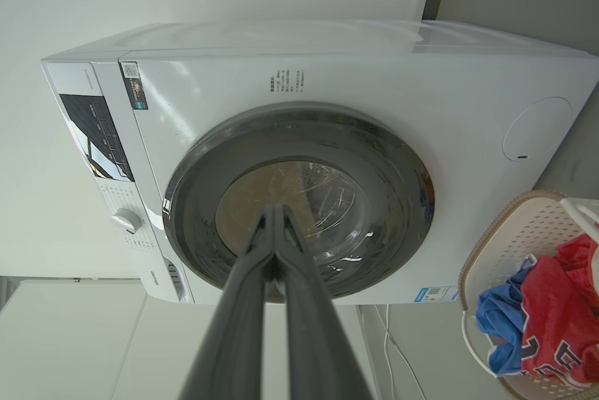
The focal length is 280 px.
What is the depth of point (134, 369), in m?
1.113
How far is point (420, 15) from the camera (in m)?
0.828
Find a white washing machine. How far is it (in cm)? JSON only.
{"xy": [214, 121], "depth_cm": 41.3}
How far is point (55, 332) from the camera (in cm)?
124.4
